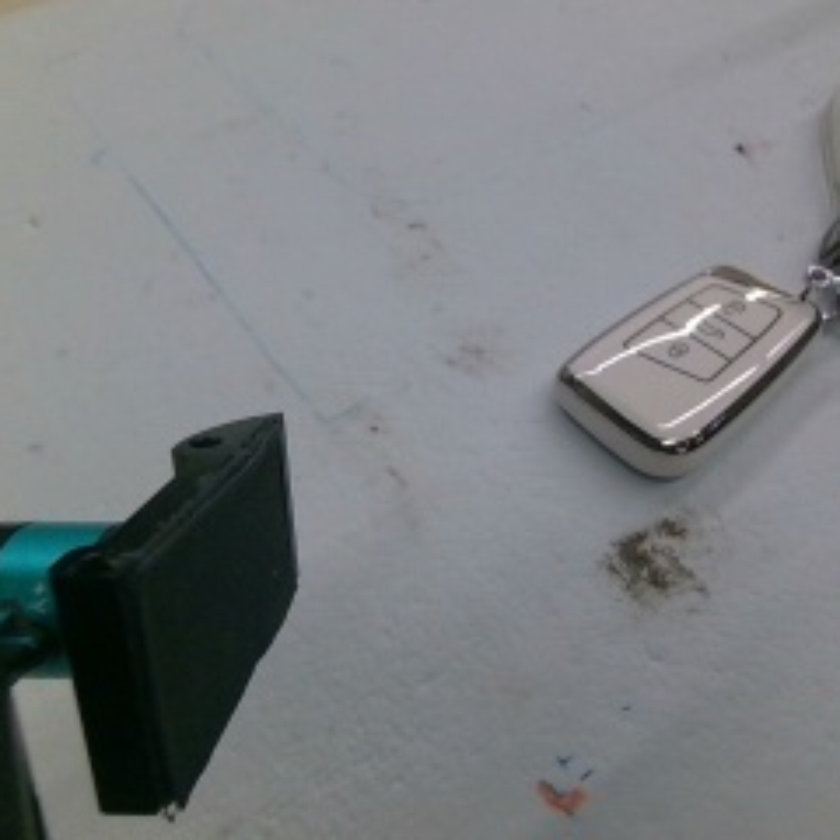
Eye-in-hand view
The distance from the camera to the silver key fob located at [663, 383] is 18 cm.
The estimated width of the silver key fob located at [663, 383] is 4 cm.
